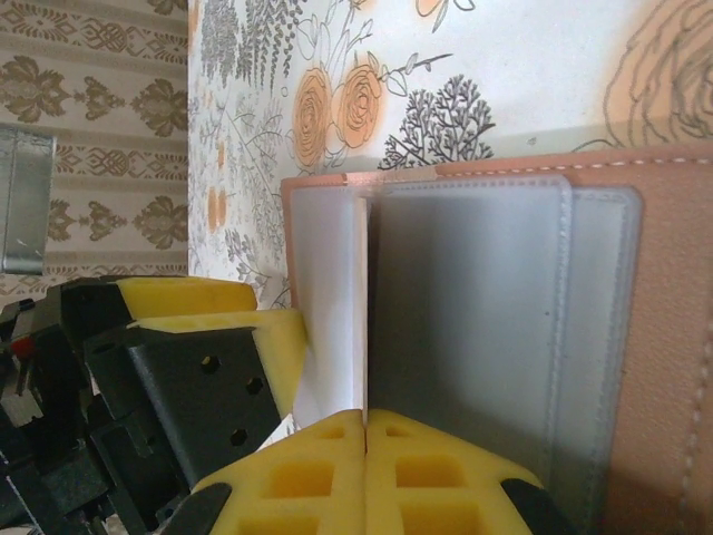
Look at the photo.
(1) Compute the depth of the spot at pixel (257, 88) in camera coordinates. A rough figure will do. Answer in a sentence.
Solution: The estimated depth of the spot at pixel (257, 88) from the camera is 24 cm.
(2) Find the distance between the spot at pixel (266, 32) and the camera. A rough figure will do. Answer in a sentence.
Solution: From the viewpoint of this photo, the spot at pixel (266, 32) is 22 cm away.
(3) Range to the spot at pixel (328, 477)? A rough figure will do. Answer in a sentence.
Solution: The photo places the spot at pixel (328, 477) at a depth of 7 cm.
(4) Which of the spot at pixel (120, 242) and the spot at pixel (543, 370) is at the greater distance from the camera? Answer in a sentence.
Solution: Depth comparison of the spot at pixel (120, 242) and the spot at pixel (543, 370): the farther is the spot at pixel (120, 242).
(5) Work out how far the spot at pixel (458, 447) is from the camera's viewpoint. A rough figure will do. Answer in a sentence.
Solution: The spot at pixel (458, 447) appears at a camera distance of 7 cm.
(6) What's the camera's distance to the spot at pixel (517, 143)? A rough figure will do. Tell me briefly.
Solution: The spot at pixel (517, 143) sits 9 cm from the camera.
